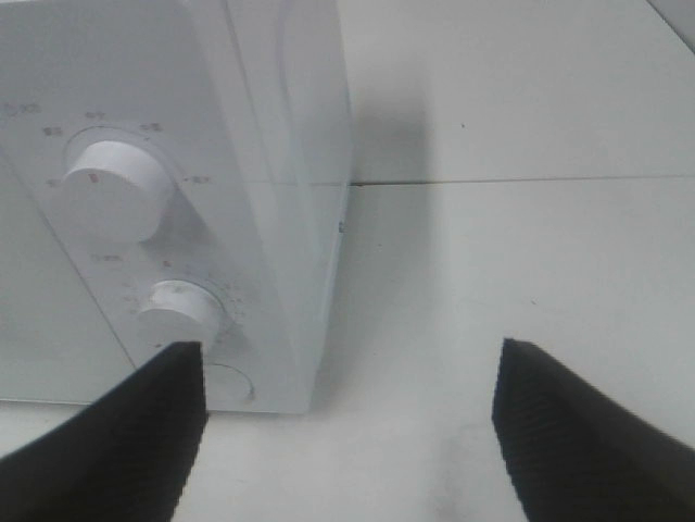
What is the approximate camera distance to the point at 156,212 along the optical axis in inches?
8.20

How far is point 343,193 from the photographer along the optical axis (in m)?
0.476

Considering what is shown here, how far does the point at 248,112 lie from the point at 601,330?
293 mm

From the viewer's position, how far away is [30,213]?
0.240 metres

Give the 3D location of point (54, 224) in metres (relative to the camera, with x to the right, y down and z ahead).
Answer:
(-0.130, -0.007, 0.243)

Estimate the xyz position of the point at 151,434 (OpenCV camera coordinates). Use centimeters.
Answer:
(-3.3, 3.3, 9.1)

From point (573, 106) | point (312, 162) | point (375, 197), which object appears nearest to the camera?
point (312, 162)

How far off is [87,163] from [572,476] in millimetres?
186

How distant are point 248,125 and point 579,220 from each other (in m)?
0.347

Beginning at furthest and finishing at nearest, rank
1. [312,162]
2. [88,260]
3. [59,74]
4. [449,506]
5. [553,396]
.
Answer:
[312,162], [449,506], [88,260], [59,74], [553,396]

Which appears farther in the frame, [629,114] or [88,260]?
[629,114]

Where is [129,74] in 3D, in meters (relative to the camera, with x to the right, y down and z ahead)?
(-0.076, -0.057, 0.189)

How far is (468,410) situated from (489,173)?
0.264 metres

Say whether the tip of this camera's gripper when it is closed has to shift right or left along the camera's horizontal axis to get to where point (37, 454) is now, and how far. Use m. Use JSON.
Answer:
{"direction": "left", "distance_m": 0.042}

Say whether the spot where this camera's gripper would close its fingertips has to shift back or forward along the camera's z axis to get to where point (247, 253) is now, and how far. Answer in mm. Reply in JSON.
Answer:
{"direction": "forward", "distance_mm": 121}

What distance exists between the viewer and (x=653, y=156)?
528 millimetres

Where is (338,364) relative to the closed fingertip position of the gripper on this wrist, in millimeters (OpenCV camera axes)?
(-7, 56, 256)

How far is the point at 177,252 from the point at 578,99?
536 millimetres

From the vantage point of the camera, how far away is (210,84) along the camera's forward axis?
0.190 metres

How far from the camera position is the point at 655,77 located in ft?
2.120

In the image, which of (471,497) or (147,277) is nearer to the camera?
(147,277)

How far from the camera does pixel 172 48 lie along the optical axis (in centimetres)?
18.2

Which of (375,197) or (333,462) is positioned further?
(375,197)

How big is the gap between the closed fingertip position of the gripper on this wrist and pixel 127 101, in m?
0.136

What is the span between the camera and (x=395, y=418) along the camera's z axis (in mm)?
341

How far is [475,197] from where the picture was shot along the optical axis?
0.507 meters

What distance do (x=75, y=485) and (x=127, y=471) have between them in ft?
0.053
